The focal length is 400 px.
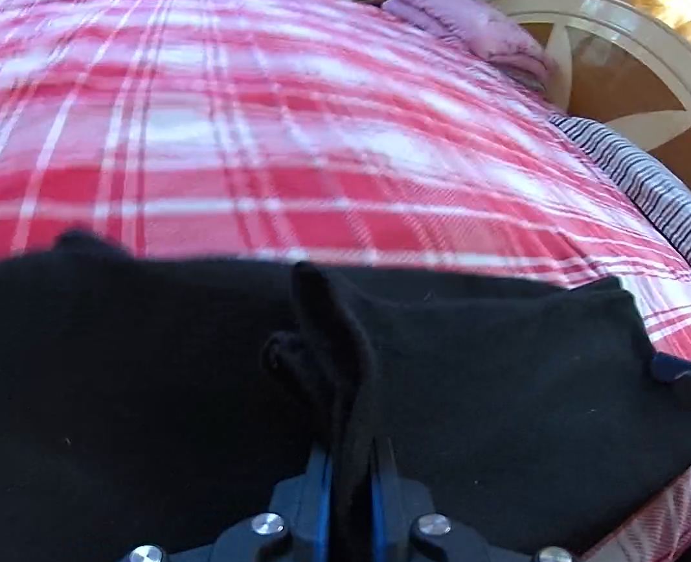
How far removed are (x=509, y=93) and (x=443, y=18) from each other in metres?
0.49

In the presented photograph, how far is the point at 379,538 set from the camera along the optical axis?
2.79 inches

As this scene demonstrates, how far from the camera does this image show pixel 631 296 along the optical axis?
0.795ft

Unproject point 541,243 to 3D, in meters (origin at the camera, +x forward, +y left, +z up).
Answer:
(0.292, -0.157, 0.035)

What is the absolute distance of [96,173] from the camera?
175mm

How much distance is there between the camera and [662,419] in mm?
191

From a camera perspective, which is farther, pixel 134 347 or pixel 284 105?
pixel 284 105

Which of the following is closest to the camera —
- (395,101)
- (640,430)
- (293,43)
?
(640,430)

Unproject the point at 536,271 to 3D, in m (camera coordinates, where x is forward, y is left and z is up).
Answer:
(0.259, -0.135, 0.011)

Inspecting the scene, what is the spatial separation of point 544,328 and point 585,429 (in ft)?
0.19

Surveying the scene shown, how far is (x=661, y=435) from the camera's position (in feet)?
0.60

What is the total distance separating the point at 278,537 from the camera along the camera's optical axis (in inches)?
2.67

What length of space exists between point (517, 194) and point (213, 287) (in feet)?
1.04

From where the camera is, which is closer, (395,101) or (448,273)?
(448,273)

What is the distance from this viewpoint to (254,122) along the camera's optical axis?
0.860 ft

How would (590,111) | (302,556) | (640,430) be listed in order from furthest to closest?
(590,111) > (640,430) > (302,556)

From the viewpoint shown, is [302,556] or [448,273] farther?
[448,273]

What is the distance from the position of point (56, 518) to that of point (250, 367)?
0.08 meters

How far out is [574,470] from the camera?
0.480 feet

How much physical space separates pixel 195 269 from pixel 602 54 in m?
1.50

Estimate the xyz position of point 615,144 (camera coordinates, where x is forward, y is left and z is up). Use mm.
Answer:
(746, -631, 356)

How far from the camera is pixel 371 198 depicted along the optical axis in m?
0.24

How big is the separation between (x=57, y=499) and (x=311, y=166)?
0.22 meters
